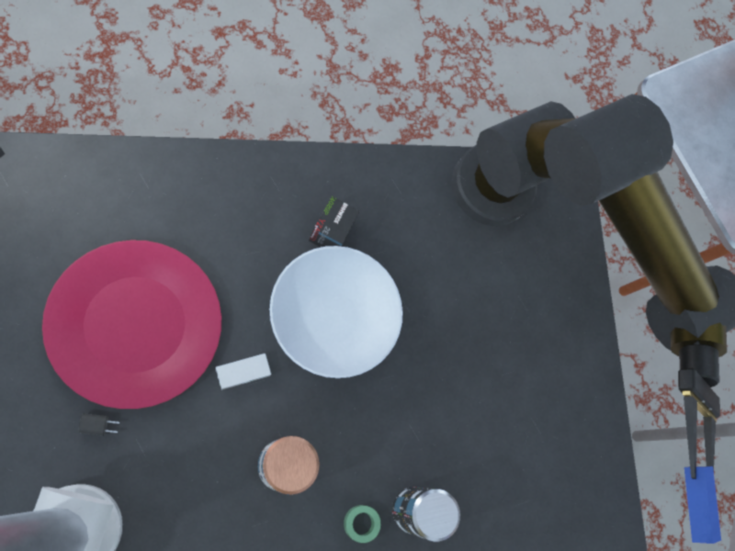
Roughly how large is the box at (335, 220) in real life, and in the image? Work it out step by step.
Physical span ≈ 7.3 cm
Endpoints: (322, 246), (345, 204)
Apparent span = sqrt((345 - 322)^2 + (246 - 204)^2) = 48 px
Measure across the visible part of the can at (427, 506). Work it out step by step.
Physical span ≈ 6.2 cm
Endpoints: (418, 535), (433, 489)
Apparent span = sqrt((433 - 418)^2 + (535 - 489)^2) = 48 px
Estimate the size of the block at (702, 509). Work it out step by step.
Physical span ≈ 10.4 cm
Endpoints: (698, 466), (706, 543)
Apparent span = sqrt((706 - 698)^2 + (543 - 466)^2) = 77 px
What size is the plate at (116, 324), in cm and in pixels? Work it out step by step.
Physical span ≈ 24.5 cm
Endpoints: (42, 324), (220, 324)
Apparent span = 220 - 42 = 178 px
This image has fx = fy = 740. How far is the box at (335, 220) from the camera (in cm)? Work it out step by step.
Distance from the camera = focal length * physical span / apparent span = 740 * 7.3 / 48 = 112.5 cm
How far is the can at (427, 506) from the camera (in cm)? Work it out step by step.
Distance from the camera = focal length * physical span / apparent span = 740 * 6.2 / 48 = 95.6 cm
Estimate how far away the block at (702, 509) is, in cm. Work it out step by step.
Distance from the camera = focal length * physical span / apparent span = 740 * 10.4 / 77 = 99.9 cm
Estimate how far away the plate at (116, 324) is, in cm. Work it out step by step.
Distance from the camera = focal length * physical span / apparent span = 740 * 24.5 / 178 = 101.9 cm
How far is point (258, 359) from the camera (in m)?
1.082
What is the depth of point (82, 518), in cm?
87.9
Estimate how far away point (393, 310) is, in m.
1.125
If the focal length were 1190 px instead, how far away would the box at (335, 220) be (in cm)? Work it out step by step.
Distance from the camera = focal length * physical span / apparent span = 1190 * 7.3 / 48 = 181.0 cm
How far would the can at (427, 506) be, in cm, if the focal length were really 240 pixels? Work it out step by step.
Distance from the camera = focal length * physical span / apparent span = 240 * 6.2 / 48 = 31.0 cm
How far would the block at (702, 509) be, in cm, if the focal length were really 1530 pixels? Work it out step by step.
Distance from the camera = focal length * physical span / apparent span = 1530 * 10.4 / 77 = 206.6 cm
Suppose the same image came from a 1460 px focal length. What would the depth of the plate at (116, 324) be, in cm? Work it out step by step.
Distance from the camera = focal length * physical span / apparent span = 1460 * 24.5 / 178 = 201.0 cm
